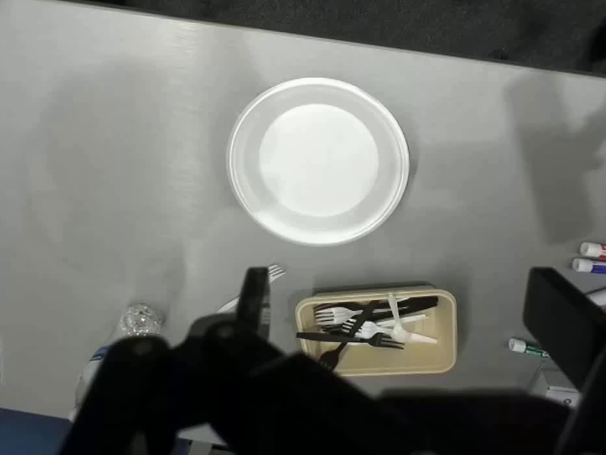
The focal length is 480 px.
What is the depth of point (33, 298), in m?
0.782
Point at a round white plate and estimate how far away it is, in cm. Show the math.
Pixel: (317, 157)
Edge pixels: (227, 161), (408, 161)
Span in the image = 408 - 227 = 181 px
Physical span ≈ 22.7 cm
Distance = focal length · physical span / span in the image = 480 · 22.7 / 181 = 60.2 cm
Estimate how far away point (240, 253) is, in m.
0.691
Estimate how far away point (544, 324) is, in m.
0.147
